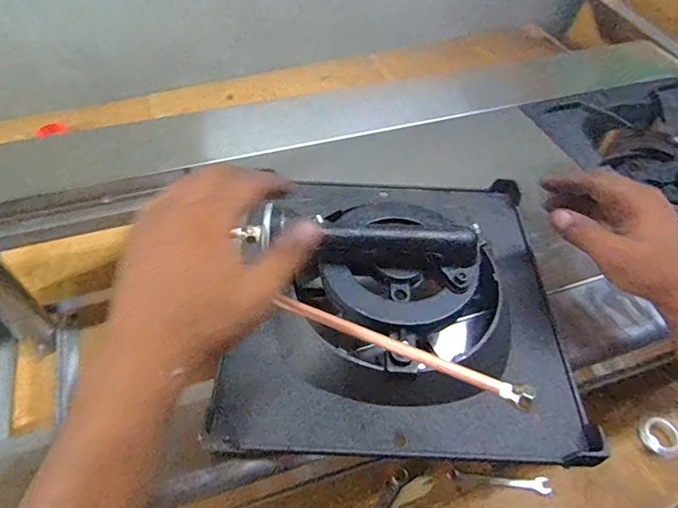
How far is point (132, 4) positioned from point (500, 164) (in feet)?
2.922

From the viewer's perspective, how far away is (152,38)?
106.4 cm

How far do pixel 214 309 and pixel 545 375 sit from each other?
0.959 ft

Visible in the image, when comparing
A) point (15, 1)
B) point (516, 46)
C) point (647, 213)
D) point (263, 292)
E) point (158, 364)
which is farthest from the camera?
point (516, 46)

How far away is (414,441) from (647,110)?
0.641 meters

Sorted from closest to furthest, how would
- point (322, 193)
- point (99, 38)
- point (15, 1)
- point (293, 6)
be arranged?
1. point (322, 193)
2. point (15, 1)
3. point (99, 38)
4. point (293, 6)

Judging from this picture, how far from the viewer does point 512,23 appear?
1427 millimetres

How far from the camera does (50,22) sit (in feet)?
3.119

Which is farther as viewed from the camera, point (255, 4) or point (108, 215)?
point (255, 4)

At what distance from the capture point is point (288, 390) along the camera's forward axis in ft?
1.228

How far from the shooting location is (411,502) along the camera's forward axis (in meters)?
0.606

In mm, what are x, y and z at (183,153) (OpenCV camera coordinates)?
(-196, -126, 579)

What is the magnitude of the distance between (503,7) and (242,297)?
4.894 ft

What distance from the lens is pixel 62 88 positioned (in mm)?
1028

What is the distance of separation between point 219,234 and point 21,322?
564 millimetres

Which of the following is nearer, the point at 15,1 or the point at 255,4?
the point at 15,1

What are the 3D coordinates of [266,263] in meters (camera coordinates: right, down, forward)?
(-0.041, 0.006, 0.263)

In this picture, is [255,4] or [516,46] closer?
[255,4]

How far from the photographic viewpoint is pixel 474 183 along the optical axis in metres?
0.627

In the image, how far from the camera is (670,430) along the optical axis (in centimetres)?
67.9

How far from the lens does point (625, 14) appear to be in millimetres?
1140

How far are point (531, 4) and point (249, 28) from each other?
860mm

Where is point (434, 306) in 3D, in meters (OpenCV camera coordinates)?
(0.075, 0.042, 0.369)
